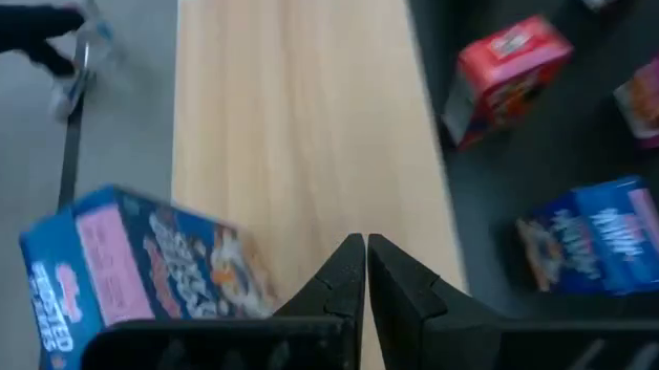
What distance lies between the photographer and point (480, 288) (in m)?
0.335

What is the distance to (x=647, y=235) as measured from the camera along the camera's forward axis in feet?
0.699

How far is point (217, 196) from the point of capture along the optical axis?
246 millimetres

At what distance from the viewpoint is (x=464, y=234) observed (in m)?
0.351

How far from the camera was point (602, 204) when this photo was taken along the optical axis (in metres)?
0.224

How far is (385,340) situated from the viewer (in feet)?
0.264

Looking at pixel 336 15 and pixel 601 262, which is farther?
pixel 336 15

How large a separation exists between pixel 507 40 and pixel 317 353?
1.015ft

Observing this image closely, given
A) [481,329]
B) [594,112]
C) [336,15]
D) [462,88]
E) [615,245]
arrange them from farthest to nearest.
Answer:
[594,112], [462,88], [336,15], [615,245], [481,329]

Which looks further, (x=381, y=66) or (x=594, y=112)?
(x=594, y=112)

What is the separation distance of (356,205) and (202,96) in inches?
6.01

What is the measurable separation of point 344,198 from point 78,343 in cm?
15.9

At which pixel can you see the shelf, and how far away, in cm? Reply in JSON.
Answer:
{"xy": [301, 123], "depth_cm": 25.3}

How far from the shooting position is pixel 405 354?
0.067 meters

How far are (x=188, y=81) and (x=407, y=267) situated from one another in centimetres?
26.2

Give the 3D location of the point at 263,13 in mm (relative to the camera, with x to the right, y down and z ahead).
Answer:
(-55, -145, 288)

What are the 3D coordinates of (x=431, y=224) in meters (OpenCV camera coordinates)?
(0.066, 0.026, 0.218)

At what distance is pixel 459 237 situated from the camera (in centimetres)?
35.1
